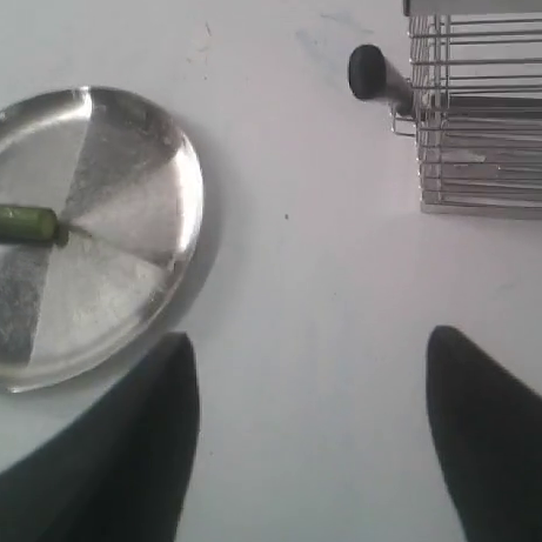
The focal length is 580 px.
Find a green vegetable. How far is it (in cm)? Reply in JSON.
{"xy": [5, 222], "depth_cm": 47.3}
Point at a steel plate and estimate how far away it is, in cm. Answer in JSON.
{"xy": [147, 206], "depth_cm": 47.4}
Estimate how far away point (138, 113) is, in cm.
51.1
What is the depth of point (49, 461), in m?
0.080
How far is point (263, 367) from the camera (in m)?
0.407
